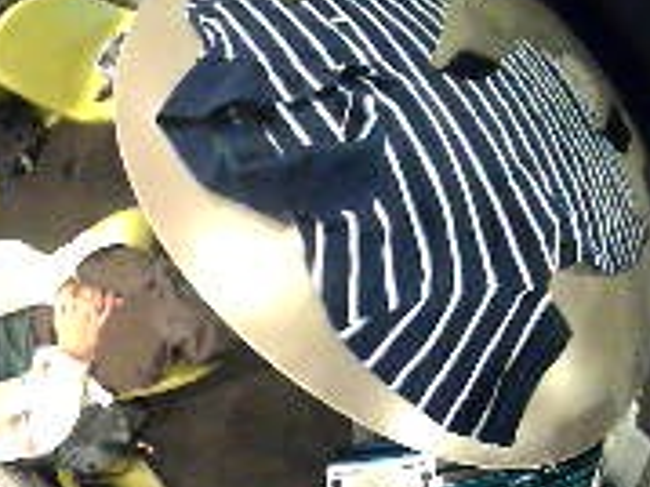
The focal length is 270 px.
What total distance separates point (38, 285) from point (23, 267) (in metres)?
0.07

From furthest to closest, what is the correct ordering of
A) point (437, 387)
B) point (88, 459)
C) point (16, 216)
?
point (16, 216), point (88, 459), point (437, 387)

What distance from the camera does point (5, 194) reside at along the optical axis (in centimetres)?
120.1

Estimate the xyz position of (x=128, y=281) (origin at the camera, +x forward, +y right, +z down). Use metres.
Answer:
(0.411, -0.349, 0.049)

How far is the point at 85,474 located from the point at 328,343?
1300 mm

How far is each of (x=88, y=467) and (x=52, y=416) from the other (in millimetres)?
650

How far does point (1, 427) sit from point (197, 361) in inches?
21.70

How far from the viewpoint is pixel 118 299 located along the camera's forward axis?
38.6 cm

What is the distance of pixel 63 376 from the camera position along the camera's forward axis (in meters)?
0.32

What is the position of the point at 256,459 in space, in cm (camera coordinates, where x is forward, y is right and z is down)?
(87.5, -21.8, 88.2)

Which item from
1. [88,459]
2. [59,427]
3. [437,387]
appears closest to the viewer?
[437,387]

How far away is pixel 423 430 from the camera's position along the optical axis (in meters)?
0.21

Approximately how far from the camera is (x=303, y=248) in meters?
0.23

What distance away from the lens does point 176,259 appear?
0.24 meters

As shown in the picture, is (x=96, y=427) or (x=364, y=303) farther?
(x=96, y=427)

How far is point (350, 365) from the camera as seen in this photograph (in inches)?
8.74

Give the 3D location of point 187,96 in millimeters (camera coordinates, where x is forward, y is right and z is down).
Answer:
(245, -115, -154)

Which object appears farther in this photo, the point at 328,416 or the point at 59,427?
the point at 328,416

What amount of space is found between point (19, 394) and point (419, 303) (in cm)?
73.7

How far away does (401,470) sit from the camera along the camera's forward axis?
246 millimetres

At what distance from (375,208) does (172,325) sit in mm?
298

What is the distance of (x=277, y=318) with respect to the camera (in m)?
0.23

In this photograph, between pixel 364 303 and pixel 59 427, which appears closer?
pixel 364 303
